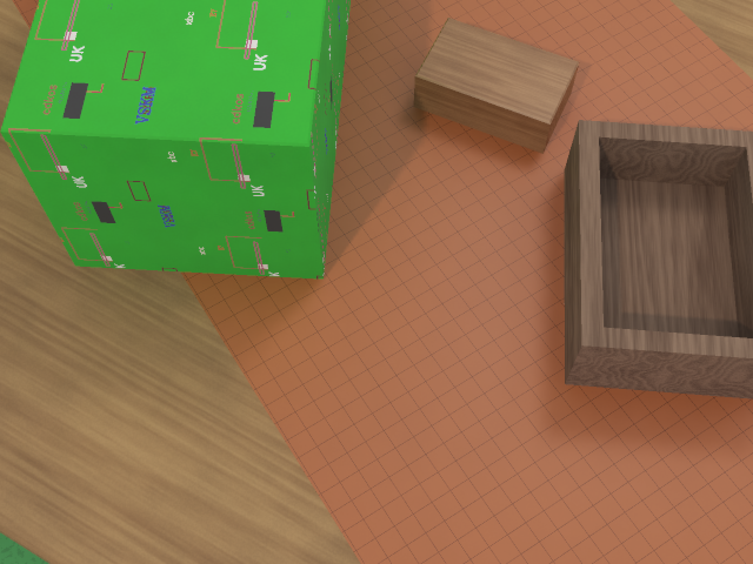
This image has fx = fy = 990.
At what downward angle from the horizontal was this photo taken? About 62°
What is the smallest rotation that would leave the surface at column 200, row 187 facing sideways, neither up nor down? About 0°
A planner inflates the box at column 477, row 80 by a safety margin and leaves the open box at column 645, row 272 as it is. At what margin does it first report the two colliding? About 13 millimetres
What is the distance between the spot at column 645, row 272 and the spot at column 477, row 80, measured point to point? About 115 millimetres
